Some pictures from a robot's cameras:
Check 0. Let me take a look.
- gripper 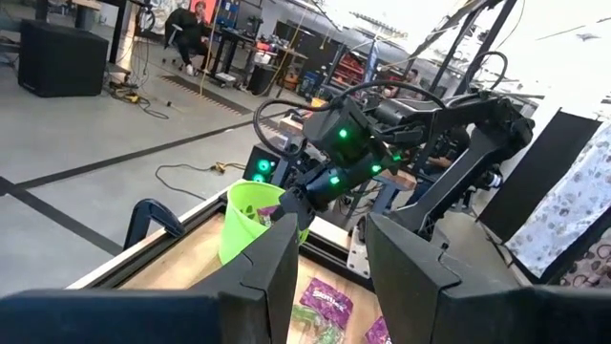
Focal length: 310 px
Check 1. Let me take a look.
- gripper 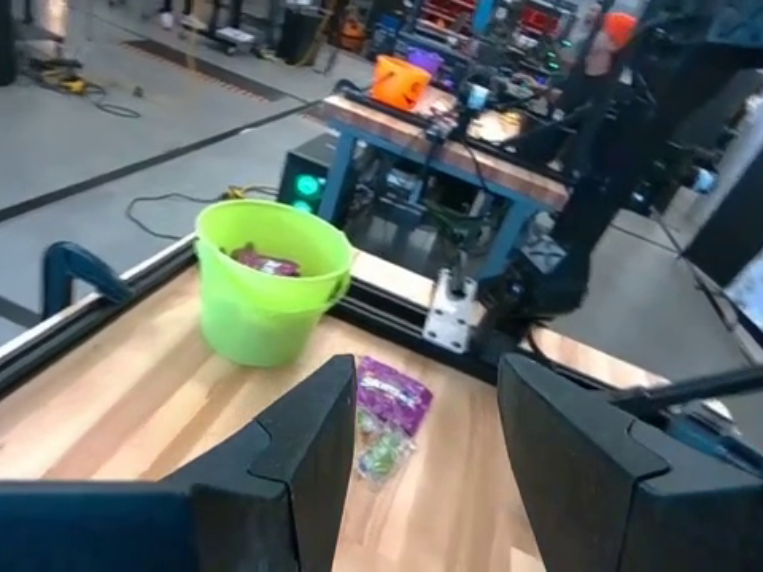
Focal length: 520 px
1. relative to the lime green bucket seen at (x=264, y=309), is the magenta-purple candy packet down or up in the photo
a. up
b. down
b
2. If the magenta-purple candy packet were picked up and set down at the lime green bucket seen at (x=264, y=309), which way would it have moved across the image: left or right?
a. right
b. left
b
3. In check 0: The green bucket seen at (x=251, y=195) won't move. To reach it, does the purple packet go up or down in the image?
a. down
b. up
b
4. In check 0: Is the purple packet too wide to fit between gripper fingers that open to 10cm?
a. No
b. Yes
a
